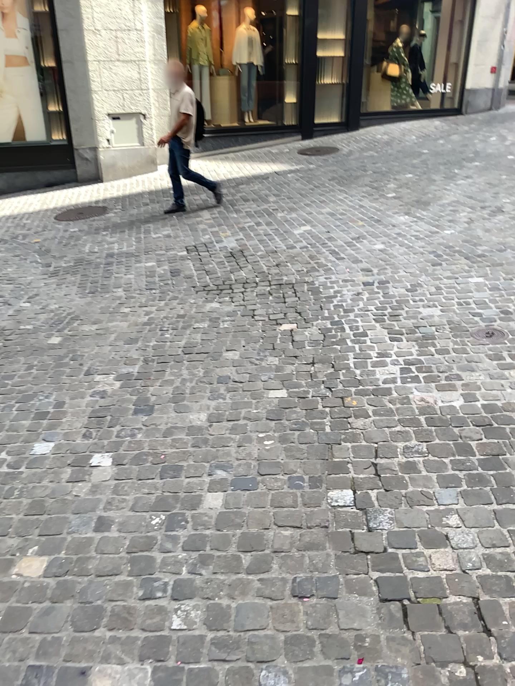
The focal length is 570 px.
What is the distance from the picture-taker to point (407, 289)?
4242 millimetres

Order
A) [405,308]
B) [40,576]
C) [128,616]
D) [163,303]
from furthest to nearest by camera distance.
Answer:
[163,303] → [405,308] → [40,576] → [128,616]

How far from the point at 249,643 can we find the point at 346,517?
0.61 meters

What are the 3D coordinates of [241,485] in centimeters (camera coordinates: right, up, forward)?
(-6, -61, 232)

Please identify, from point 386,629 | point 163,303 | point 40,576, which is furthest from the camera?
point 163,303

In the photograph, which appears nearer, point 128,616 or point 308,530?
point 128,616

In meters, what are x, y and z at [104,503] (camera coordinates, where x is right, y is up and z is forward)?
(-0.60, -0.67, 2.26)

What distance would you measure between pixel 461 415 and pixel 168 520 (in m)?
1.41

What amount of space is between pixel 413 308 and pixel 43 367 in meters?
2.46

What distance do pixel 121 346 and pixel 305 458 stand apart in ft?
5.86

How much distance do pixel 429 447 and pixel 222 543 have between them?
995 mm

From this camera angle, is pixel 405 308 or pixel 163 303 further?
pixel 163 303

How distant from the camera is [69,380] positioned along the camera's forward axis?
336 cm

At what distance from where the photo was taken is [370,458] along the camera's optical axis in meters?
2.41

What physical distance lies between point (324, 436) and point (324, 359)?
80 cm

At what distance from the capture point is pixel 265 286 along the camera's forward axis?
4.64 metres

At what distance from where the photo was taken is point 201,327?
396 centimetres

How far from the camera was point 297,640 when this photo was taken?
164cm

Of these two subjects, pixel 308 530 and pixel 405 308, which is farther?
pixel 405 308

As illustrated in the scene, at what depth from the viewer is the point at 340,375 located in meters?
3.12

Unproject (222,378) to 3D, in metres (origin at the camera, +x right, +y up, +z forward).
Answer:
(-0.19, -0.24, 3.20)

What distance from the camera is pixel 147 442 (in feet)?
8.74

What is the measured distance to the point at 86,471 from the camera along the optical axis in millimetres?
2479
